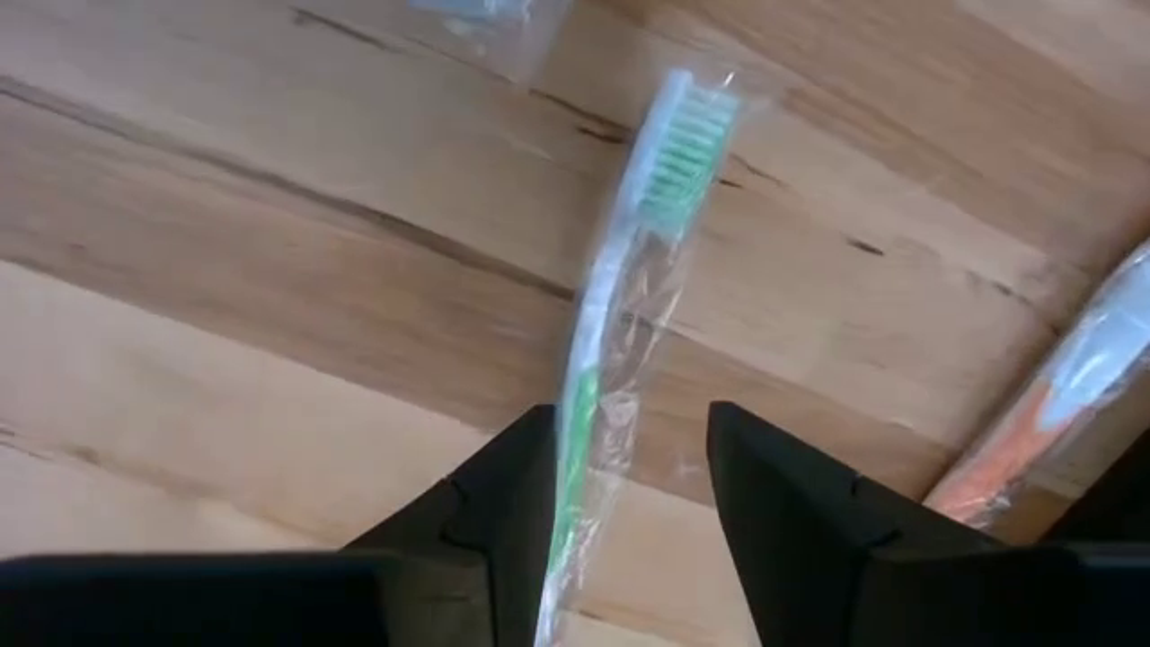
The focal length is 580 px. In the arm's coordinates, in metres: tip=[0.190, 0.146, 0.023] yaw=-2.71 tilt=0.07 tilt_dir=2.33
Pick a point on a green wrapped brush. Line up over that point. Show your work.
Green wrapped brush: at (619, 333)
Going straight down, the gripper lands at: (627, 337)
Gap right in the picture ≈ -0.002 m
Gap up in the picture ≈ 0.001 m
Picture right, in the arm's axes = (cos(yaw), sin(yaw)) = (cos(-2.71), sin(-2.71)) = (-0.908, -0.418)
Picture up, in the arm's axes = (-sin(yaw), cos(yaw)) = (0.418, -0.908)
Move = gap right · picture right + gap up · picture up = -0.002 · (-0.908, -0.418) + 0.001 · (0.418, -0.908) = (0.002, 0.000) m
New position = tip + move = (0.190, 0.146) + (0.002, 0.000) = (0.192, 0.146) m
Distance to move = √(0.002² + 0.000²) = 0.002 m
Lined up before the move (within 0.02 m)? 0.002 < 0.02, so yes
